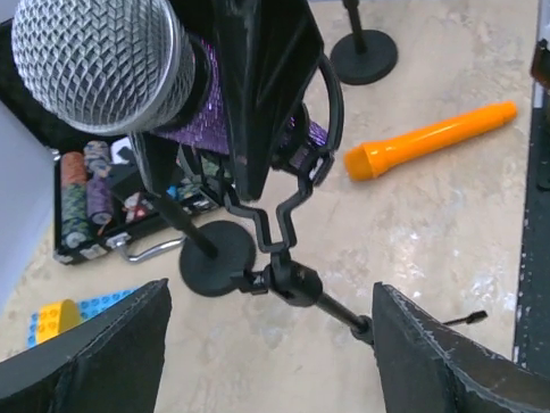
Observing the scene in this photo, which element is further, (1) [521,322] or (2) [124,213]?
(2) [124,213]

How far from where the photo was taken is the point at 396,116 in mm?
708

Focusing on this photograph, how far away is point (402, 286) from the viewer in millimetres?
579

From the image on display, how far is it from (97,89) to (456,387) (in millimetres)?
124

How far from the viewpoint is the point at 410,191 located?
63.9cm

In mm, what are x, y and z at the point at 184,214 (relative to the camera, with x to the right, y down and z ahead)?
(-104, 9, 571)

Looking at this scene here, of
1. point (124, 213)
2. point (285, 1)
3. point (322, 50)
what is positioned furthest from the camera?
point (124, 213)

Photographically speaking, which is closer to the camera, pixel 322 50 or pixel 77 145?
pixel 322 50

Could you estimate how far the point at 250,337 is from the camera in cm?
60.6

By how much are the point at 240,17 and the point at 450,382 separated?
13.9cm

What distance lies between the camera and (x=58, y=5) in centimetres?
13.9

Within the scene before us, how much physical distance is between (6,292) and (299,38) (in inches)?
29.01

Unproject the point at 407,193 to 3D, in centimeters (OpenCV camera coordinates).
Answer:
(17.5, -1.6, 63.9)

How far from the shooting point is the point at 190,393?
1.947ft

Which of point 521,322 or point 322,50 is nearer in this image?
point 322,50

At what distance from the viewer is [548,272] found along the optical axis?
0.53 meters

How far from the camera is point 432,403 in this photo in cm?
8.4

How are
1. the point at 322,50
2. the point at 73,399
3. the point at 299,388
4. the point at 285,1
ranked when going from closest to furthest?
1. the point at 73,399
2. the point at 285,1
3. the point at 322,50
4. the point at 299,388

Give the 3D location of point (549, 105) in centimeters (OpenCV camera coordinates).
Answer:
(33.6, -12.4, 58.0)

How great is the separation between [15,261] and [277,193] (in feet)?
1.44

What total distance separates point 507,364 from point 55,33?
0.459 ft

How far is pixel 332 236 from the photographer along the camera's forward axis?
0.64 m

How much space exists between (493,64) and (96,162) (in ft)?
2.06
